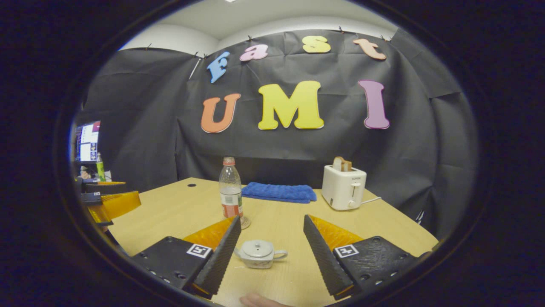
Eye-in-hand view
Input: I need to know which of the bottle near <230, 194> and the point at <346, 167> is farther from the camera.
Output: point at <346, 167>
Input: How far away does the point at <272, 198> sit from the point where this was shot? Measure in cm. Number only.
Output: 61.7
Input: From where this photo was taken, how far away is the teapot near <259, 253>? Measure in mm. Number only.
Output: 201
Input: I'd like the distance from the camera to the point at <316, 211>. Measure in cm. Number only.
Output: 48.9
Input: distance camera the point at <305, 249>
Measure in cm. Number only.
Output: 27.7
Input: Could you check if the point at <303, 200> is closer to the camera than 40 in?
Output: Yes.
